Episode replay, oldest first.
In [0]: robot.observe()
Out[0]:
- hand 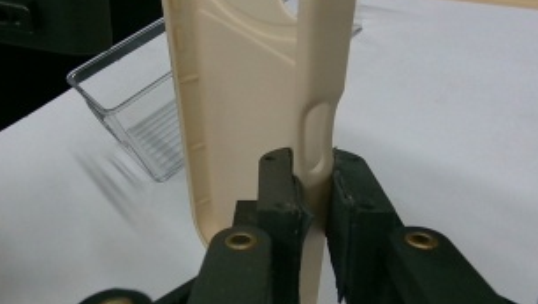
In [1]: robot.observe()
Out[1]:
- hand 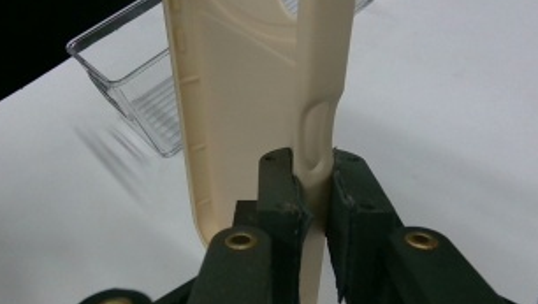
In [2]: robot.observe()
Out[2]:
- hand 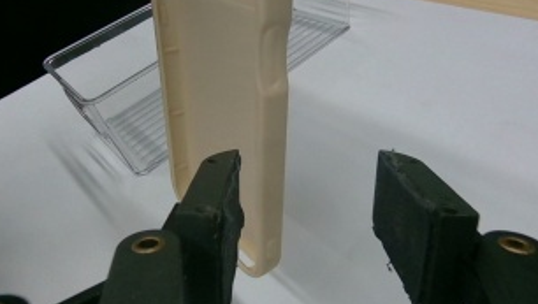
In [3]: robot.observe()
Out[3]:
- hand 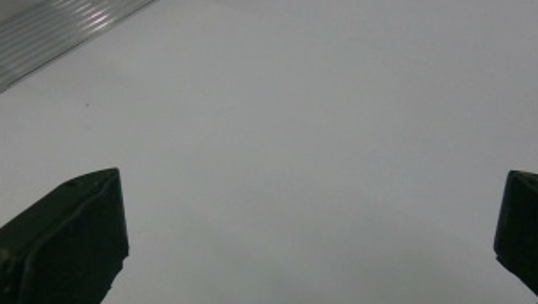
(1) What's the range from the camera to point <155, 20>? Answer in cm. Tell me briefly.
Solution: Approximately 31.8 cm.
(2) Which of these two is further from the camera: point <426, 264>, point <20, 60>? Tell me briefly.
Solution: Point <20, 60> is the more distant one.
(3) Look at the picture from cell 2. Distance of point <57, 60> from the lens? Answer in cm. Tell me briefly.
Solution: 29.2 cm or so.
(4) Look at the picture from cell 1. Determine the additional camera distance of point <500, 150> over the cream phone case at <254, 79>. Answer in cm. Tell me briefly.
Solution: By about 11.7 cm.
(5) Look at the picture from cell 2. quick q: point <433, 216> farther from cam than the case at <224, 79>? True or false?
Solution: False
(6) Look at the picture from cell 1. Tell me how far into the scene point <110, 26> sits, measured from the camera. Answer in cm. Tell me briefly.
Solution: 30.1 cm from the camera.
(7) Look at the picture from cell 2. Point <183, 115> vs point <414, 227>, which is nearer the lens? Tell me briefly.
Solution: I'd say point <414, 227>.
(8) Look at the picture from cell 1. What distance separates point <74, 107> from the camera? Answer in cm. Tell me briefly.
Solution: About 36.9 cm from the camera.
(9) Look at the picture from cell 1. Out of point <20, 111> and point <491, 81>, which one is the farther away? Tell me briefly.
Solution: Point <20, 111> is the more distant one.
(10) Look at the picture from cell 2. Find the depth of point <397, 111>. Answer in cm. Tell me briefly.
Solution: That's 28.0 cm.
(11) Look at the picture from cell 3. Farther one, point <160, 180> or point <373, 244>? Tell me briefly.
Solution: It's point <160, 180>.
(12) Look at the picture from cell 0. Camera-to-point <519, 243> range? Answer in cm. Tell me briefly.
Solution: It's about 18.8 cm away.
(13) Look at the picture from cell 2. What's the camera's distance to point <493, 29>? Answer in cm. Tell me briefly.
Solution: Around 32.7 cm.
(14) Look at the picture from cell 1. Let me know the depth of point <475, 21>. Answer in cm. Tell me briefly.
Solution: I'd say 30.2 cm.
